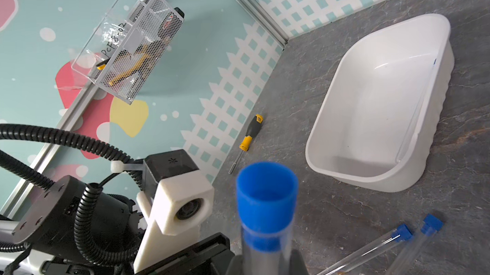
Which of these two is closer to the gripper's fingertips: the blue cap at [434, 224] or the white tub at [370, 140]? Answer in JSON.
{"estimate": "blue cap"}
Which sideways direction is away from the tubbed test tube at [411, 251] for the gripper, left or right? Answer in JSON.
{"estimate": "left"}
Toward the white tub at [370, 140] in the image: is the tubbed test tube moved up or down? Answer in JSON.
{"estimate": "up"}
